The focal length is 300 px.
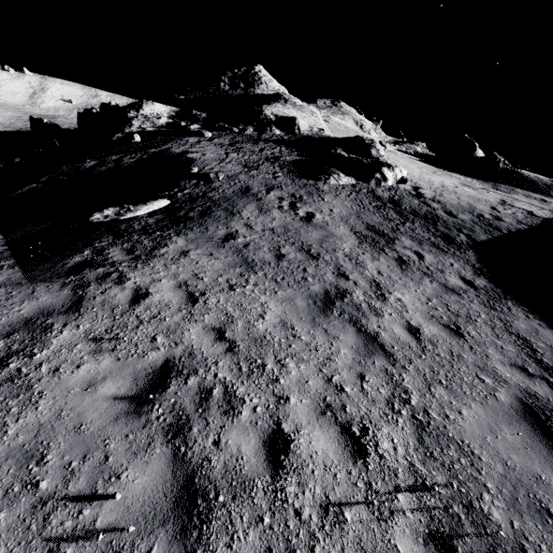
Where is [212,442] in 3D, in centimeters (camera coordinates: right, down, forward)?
(-79, 205, 367)

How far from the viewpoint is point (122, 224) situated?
984 centimetres

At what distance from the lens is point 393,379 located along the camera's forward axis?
5.15m

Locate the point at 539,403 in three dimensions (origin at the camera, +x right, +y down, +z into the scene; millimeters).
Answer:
(4368, 2113, 5095)

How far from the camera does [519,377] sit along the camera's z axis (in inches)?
222

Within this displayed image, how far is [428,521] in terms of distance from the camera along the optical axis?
3351mm

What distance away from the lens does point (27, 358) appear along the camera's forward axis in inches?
172

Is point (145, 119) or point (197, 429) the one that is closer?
point (197, 429)

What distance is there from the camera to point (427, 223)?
45.9 ft

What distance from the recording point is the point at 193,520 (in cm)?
293

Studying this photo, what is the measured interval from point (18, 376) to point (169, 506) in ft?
9.55

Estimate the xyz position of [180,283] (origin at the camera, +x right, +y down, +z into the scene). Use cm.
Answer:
(-225, 14, 688)

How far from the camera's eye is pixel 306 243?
32.8 ft

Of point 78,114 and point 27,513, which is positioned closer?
point 27,513

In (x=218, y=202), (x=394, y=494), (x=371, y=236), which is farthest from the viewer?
(x=218, y=202)

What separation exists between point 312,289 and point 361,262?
2.62 metres

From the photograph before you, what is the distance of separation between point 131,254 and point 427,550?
789cm

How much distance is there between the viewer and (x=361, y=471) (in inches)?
145

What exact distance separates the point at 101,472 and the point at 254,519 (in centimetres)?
172

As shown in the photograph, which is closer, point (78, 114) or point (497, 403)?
point (497, 403)

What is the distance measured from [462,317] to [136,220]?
10.2 metres

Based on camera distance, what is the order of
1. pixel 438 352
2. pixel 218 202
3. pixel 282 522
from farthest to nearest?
pixel 218 202 → pixel 438 352 → pixel 282 522

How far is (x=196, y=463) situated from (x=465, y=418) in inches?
156
